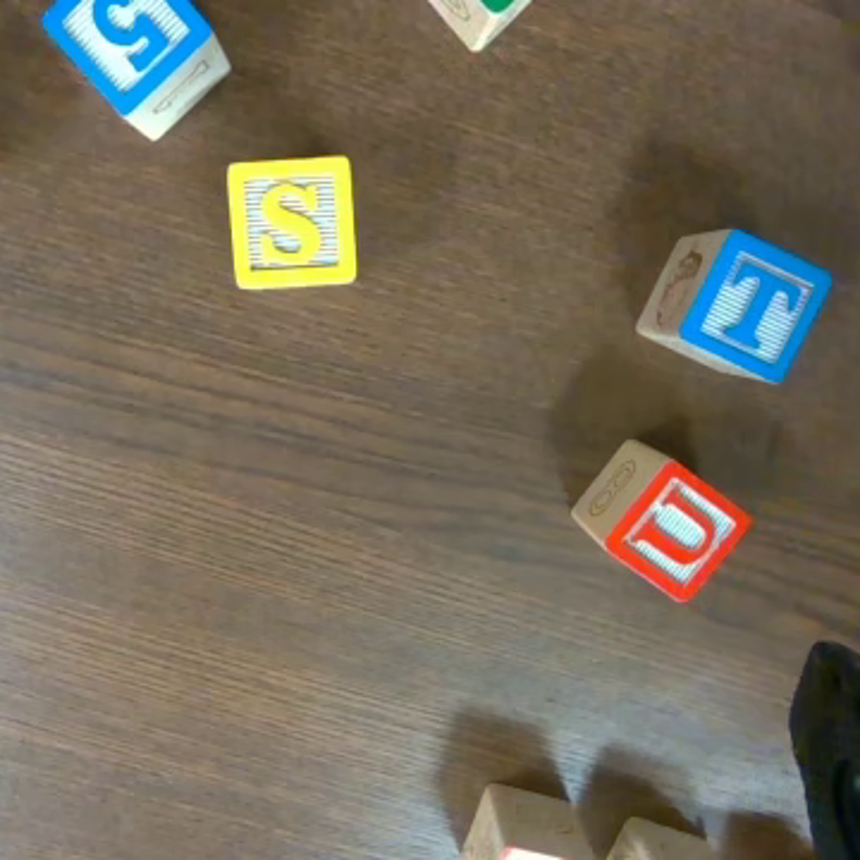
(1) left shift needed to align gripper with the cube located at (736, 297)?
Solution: nope
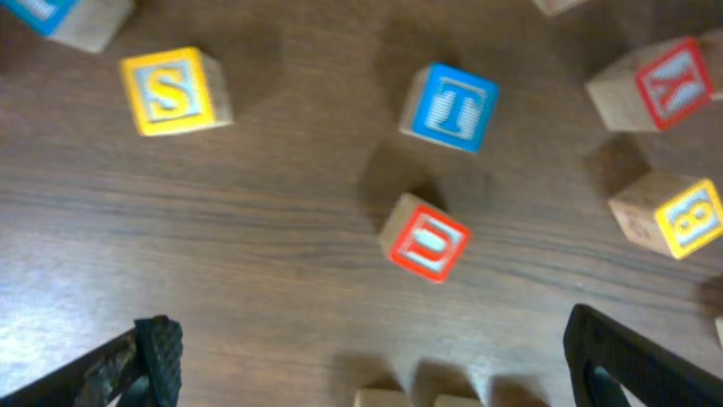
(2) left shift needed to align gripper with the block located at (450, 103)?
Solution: nope
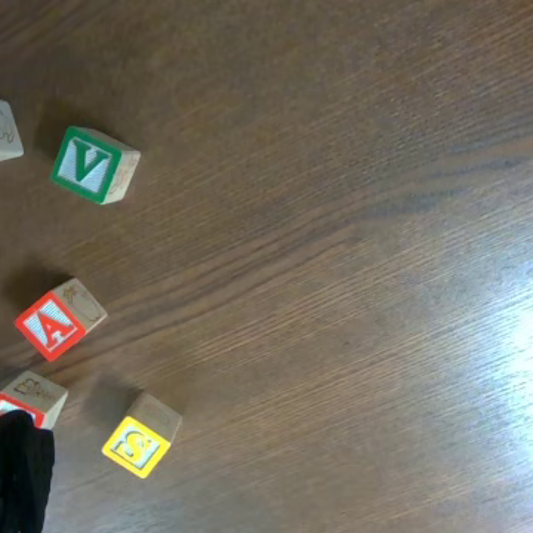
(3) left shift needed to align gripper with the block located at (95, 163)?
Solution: yep
